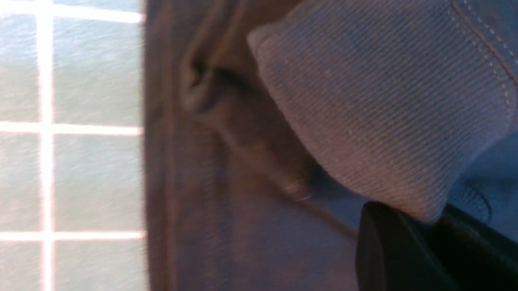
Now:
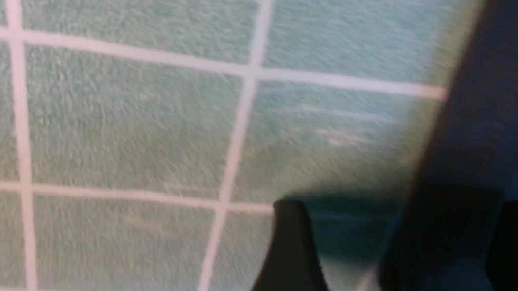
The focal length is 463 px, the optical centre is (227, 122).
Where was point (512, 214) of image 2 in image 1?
on the gripper
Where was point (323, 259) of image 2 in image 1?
on the gripper
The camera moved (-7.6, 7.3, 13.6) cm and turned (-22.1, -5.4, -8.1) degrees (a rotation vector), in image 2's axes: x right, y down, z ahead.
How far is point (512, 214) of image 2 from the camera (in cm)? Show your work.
In image 1: it moves with the camera, so can't triangulate
Depth ≈ 10.8 cm
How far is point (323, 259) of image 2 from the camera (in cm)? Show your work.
In image 1: it moves with the camera, so can't triangulate
Depth ≈ 9.0 cm
